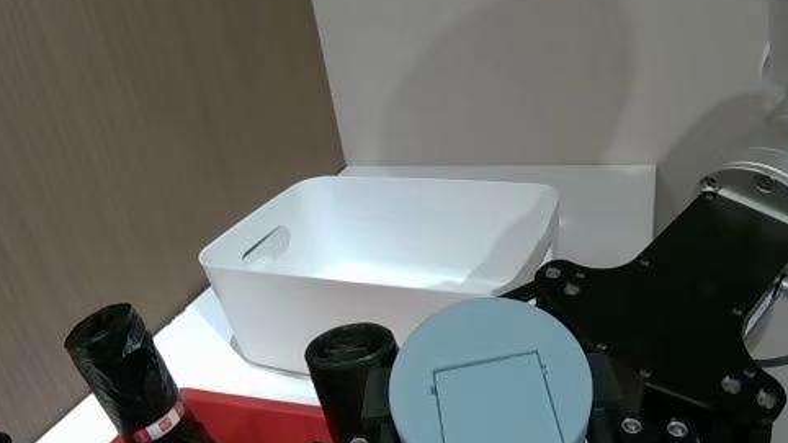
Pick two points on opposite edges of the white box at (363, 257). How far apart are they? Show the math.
True size ≈ 32.8 cm
Edges: (221, 301), (557, 199)
Size in the image = √((557 − 221)² + (301 − 199)²) = 351 px
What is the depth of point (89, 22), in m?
0.594
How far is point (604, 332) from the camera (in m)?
0.210
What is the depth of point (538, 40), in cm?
89.5
